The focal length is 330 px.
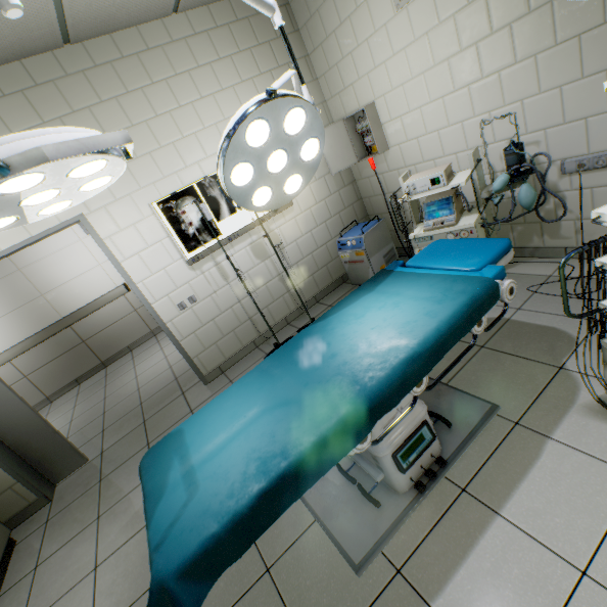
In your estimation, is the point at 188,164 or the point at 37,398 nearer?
the point at 188,164

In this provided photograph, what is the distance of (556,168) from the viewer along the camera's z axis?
257cm

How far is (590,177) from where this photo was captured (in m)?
2.44

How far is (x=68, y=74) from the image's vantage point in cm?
281

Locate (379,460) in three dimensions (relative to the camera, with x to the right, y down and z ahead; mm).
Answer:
(387, 798, 1646)

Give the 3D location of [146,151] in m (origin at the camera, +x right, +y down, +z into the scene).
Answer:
(-1.51, -1.46, 3.17)

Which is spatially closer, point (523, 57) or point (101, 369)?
point (523, 57)

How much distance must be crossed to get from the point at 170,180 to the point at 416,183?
236cm

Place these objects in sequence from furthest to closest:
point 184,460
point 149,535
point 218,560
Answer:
point 184,460
point 149,535
point 218,560

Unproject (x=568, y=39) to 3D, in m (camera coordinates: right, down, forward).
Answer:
(1.70, -1.69, 2.13)

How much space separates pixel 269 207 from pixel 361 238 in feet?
6.32

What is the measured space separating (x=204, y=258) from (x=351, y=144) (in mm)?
2154

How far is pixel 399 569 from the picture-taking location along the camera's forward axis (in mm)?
1480

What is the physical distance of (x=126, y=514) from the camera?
256cm

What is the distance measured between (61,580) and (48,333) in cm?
444

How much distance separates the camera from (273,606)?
1.57m

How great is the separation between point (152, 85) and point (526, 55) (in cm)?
311

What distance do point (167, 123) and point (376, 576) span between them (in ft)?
12.7

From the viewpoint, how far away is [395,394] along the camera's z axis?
1278 mm

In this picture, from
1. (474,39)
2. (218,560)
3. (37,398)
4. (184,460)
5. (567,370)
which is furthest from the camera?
(37,398)

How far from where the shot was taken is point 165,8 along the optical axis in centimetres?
296

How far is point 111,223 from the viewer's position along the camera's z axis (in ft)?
10.2

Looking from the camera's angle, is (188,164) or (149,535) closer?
(149,535)
